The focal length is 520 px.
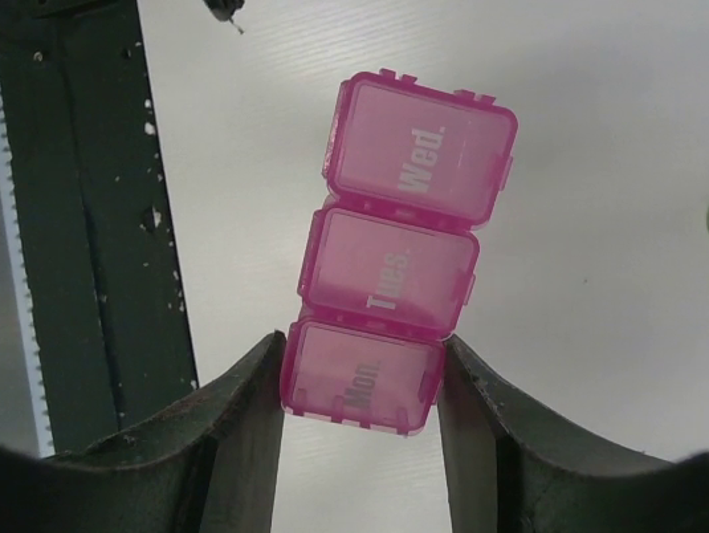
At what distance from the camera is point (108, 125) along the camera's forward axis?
0.38 m

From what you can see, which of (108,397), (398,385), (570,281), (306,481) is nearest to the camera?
(398,385)

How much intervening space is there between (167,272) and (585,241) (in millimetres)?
283

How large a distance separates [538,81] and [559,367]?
18.5 centimetres

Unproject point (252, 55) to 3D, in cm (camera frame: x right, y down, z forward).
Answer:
(-7.1, -14.8, 36.8)

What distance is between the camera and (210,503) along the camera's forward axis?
7.4cm

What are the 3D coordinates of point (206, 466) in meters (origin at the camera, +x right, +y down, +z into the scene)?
(-0.021, 0.028, 0.073)

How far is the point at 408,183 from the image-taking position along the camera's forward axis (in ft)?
0.38

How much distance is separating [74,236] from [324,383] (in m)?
0.32

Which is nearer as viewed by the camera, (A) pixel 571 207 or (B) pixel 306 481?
(A) pixel 571 207

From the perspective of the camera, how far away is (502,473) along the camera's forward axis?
0.233 feet

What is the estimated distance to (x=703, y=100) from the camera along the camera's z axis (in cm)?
31.3

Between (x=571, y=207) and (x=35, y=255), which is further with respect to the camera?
(x=35, y=255)

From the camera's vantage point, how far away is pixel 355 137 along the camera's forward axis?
4.50 inches

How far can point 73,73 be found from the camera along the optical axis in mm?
389

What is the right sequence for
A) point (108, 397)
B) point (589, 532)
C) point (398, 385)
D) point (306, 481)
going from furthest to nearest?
point (108, 397) > point (306, 481) > point (398, 385) > point (589, 532)

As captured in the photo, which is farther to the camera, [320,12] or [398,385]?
[320,12]

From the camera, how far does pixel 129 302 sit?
0.38 metres

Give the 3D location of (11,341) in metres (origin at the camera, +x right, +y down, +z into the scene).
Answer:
(-0.254, 0.056, 0.391)

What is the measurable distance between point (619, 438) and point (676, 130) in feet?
0.64

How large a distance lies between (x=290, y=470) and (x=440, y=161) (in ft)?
0.97

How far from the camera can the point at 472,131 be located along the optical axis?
0.370ft

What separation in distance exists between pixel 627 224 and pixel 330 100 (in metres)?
0.21
